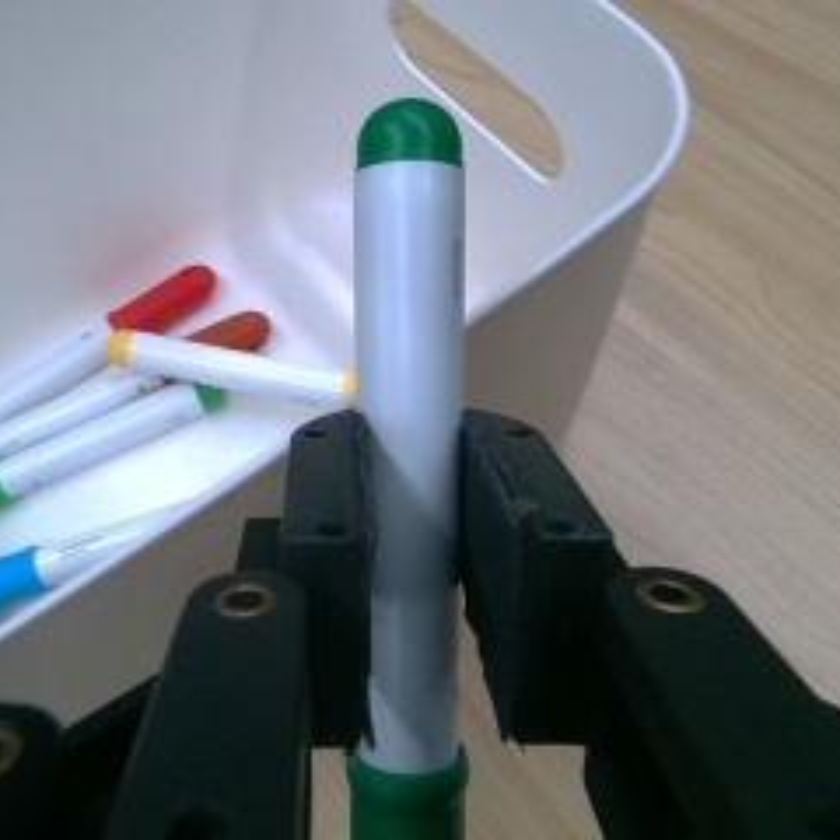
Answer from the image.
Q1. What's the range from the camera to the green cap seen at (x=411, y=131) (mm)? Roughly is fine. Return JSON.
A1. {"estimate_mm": 97}

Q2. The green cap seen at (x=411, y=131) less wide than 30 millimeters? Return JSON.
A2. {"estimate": true}

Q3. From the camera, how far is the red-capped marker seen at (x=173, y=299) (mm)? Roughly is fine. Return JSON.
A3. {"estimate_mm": 308}

